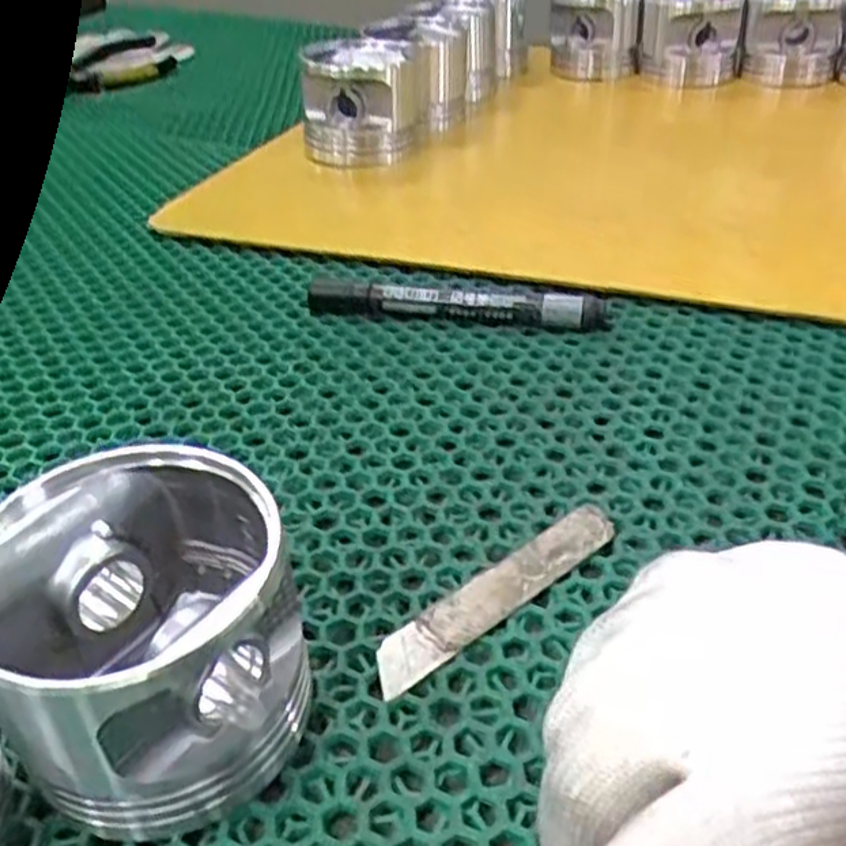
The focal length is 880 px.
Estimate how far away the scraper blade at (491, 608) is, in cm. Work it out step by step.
Endpoints: (379, 681), (607, 516)
Physical size ~ 9.2 cm
Size in the image = sqrt((607 - 379)**2 + (681 - 516)**2) = 281 px
Distance from the camera = focal length * physical size / size in the image = 880 * 9.2 / 281 = 28.8 cm
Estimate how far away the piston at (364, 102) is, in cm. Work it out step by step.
Endpoints: (301, 98), (429, 98)
Physical size ~ 8.9 cm
Size in the image = 429 - 301 = 128 px
Distance from the camera = focal length * physical size / size in the image = 880 * 8.9 / 128 = 61.2 cm
